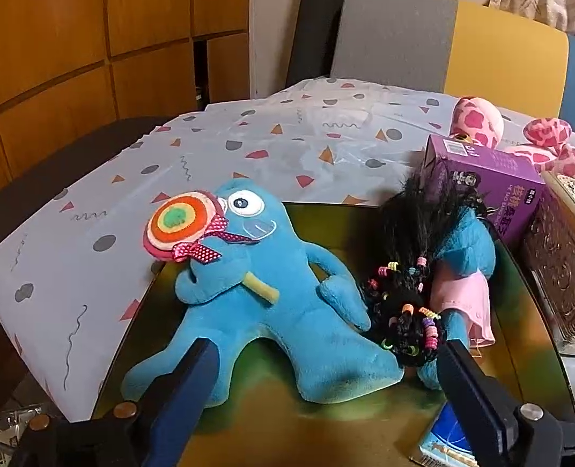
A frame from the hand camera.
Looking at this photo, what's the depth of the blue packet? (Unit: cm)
About 13.7 centimetres.

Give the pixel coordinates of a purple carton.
(480, 184)

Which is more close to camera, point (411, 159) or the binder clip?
There isn't a binder clip in this view.

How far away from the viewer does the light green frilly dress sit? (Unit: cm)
I'd need a view that shows the light green frilly dress, and this one doesn't.

